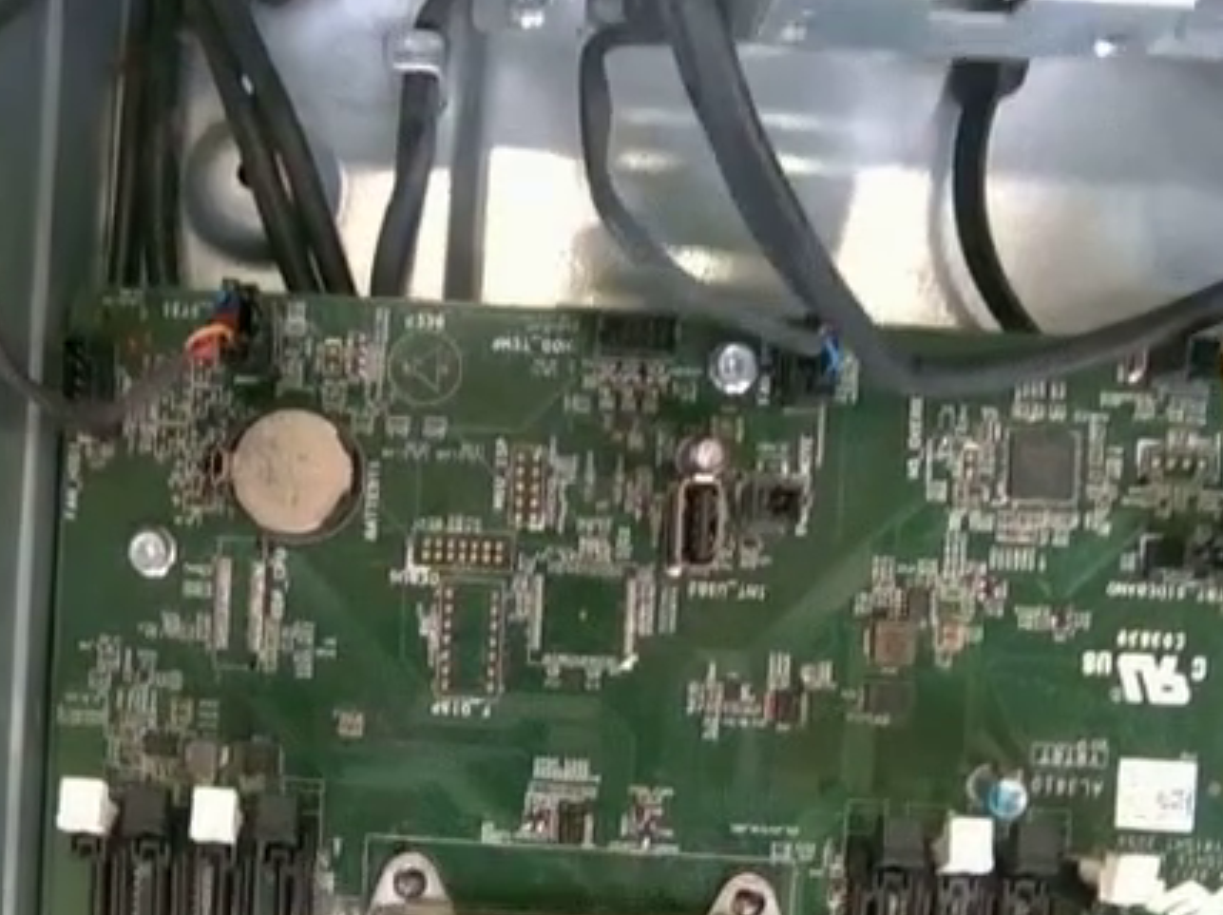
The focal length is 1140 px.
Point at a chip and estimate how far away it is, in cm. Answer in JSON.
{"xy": [1041, 451], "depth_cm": 18.5}
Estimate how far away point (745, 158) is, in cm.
12.9
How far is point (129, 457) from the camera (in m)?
0.188
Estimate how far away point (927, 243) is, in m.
0.197
